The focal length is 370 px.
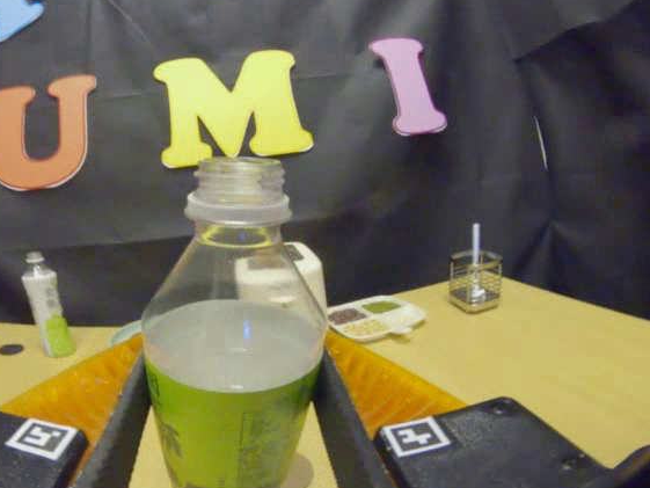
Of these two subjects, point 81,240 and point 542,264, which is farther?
point 542,264

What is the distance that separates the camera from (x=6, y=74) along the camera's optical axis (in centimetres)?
54.9

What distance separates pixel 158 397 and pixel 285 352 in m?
0.05

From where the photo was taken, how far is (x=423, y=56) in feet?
2.85

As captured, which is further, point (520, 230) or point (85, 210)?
point (520, 230)

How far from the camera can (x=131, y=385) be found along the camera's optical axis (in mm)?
100

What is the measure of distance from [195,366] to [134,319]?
0.72 meters

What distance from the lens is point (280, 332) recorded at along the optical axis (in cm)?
10.6

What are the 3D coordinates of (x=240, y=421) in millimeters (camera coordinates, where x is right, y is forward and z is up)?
(-21, 100, -63)

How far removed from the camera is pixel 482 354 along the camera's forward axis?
476mm

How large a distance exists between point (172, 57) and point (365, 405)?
0.88 metres

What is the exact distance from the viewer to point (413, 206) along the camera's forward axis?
0.89 meters

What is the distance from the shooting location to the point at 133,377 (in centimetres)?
10.5

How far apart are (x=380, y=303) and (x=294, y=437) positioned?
0.59m

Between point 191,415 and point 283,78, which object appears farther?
point 283,78

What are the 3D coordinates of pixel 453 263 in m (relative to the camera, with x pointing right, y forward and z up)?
(0.247, 0.685, -0.050)

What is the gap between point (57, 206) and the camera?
0.63 metres

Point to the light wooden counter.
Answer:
(596, 365)
